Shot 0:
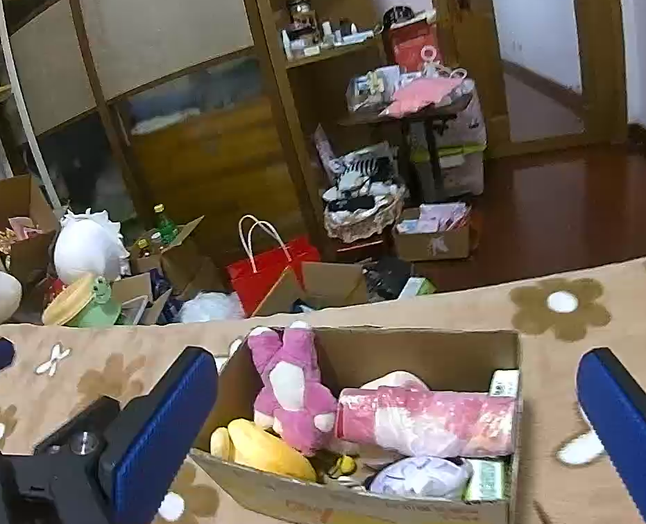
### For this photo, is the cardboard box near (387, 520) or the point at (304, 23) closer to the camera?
the cardboard box near (387, 520)

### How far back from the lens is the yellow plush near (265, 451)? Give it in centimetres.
30.4 cm

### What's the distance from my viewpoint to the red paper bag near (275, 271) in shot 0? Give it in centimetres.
102.9 cm

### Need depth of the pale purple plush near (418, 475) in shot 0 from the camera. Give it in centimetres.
24.5 cm

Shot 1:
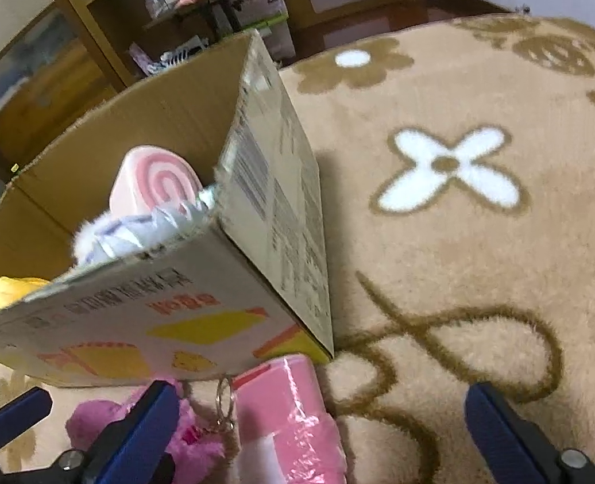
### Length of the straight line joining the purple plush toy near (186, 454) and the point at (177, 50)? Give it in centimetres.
142.3 cm

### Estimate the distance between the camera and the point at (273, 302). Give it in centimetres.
11.2 cm

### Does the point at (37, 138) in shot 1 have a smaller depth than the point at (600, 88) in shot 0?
yes

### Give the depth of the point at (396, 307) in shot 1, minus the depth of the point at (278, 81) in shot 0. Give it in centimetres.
-110.3 cm

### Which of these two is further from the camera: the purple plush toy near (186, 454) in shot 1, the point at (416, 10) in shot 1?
the point at (416, 10) in shot 1

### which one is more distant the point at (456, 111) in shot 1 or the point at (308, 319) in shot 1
the point at (456, 111) in shot 1

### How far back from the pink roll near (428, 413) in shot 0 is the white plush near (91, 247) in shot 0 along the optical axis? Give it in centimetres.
76.1 cm

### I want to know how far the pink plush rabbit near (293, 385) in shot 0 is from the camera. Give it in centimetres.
35.5 cm

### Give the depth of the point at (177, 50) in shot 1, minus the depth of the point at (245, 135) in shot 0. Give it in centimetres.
-28.0 cm

